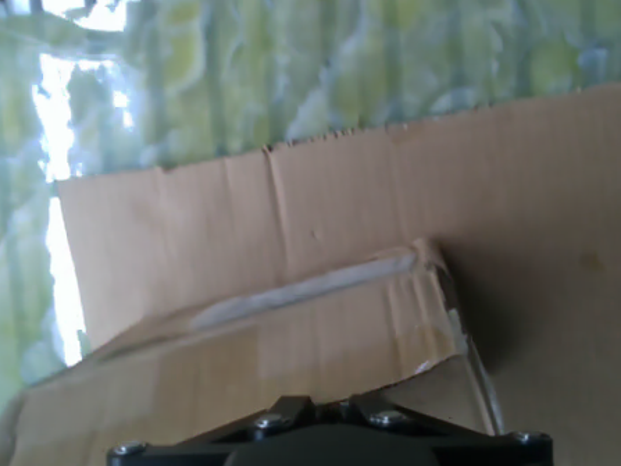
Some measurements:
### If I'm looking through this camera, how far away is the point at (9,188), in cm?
Depth: 43.8 cm.

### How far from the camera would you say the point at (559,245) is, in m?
Roughly 0.369 m.

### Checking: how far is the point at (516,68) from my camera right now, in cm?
Around 36.9 cm.

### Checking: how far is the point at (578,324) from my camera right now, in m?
The camera is 0.371 m from the point at (578,324).

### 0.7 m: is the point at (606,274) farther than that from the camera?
nope

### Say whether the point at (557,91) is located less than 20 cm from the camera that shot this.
nope

